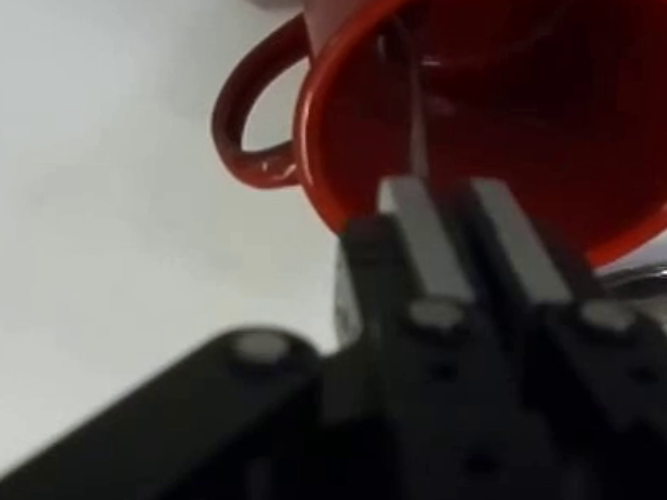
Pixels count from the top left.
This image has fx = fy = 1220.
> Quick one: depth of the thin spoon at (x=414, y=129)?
29.7 cm from the camera.
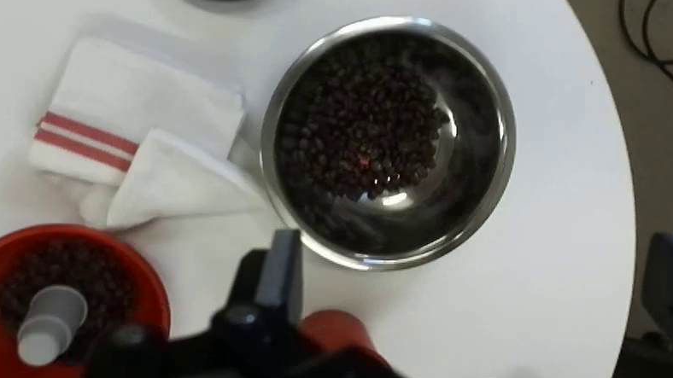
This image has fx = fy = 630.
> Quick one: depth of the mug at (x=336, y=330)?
56.4 cm from the camera.
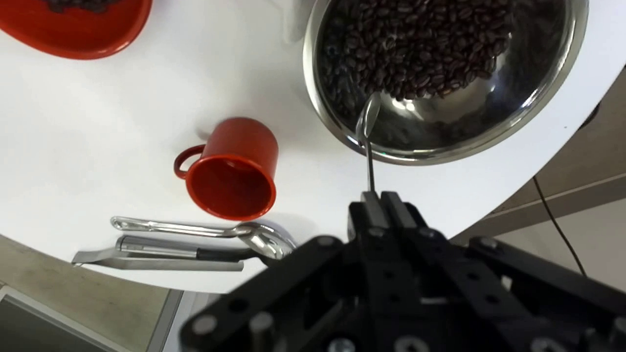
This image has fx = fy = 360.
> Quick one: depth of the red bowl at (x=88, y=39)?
30.7 cm from the camera.
